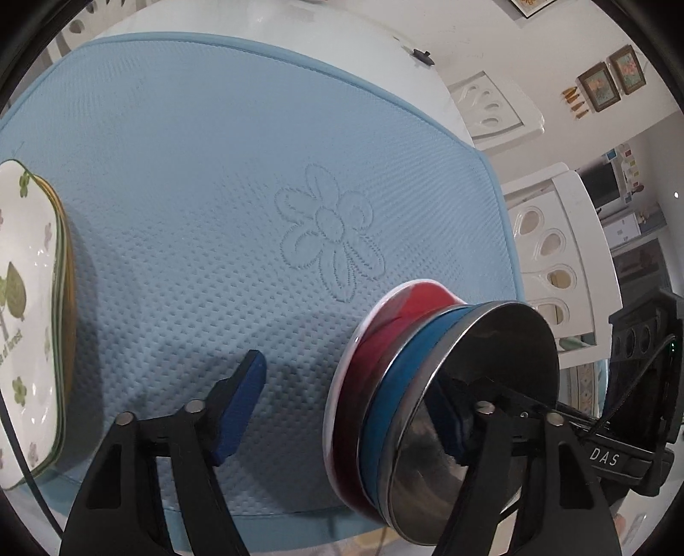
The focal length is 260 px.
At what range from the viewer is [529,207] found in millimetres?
380

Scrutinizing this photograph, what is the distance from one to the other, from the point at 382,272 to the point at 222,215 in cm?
12.3

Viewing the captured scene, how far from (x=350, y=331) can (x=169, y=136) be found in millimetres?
200

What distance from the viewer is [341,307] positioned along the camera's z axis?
174mm

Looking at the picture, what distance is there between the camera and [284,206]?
0.175 m

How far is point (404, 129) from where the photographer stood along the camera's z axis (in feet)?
0.913

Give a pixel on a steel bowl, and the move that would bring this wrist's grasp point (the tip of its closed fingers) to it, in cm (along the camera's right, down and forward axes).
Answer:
[502, 345], offset (9.0, -0.1, -0.9)

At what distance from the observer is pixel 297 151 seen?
7.63 inches

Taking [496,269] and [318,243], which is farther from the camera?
[496,269]

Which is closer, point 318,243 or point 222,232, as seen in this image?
point 222,232

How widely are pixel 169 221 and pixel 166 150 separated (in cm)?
6.2

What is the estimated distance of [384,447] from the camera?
7.0cm

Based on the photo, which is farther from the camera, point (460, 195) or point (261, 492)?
point (460, 195)

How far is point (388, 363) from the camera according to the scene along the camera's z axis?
0.302 feet

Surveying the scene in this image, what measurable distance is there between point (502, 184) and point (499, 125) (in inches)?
8.62

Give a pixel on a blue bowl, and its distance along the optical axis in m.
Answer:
(398, 385), 0.082 m

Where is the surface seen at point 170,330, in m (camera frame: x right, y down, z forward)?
(-0.093, 0.025, 0.121)

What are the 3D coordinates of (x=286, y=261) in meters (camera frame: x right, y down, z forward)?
(-0.034, -0.015, 0.165)

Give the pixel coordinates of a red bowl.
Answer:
[376, 333]

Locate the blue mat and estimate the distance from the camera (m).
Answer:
[213, 171], 0.156 m

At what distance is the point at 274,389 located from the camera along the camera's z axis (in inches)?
5.48
